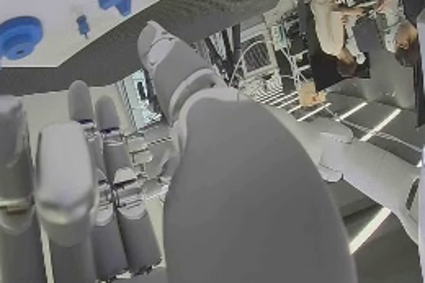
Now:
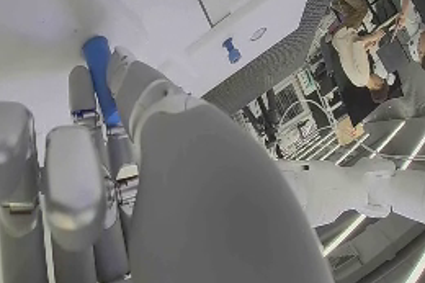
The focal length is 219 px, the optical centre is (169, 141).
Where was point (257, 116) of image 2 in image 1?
[222, 56]
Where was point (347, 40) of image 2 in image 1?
[325, 7]
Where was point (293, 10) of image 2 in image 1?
out of view
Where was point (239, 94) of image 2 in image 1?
[198, 16]
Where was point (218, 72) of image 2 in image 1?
out of view
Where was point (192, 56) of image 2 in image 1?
out of view
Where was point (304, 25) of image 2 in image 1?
out of view
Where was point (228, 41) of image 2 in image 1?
out of view
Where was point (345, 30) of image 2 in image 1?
out of view
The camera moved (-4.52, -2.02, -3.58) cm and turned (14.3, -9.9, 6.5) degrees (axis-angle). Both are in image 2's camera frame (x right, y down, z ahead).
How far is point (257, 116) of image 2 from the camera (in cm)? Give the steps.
In image 1: (222, 56)
Lens distortion: too large to triangulate
Estimated depth ~ 81.3 cm
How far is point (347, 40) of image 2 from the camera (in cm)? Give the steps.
In image 1: (325, 7)
Lens distortion: too large to triangulate
Estimated depth ~ 139.2 cm
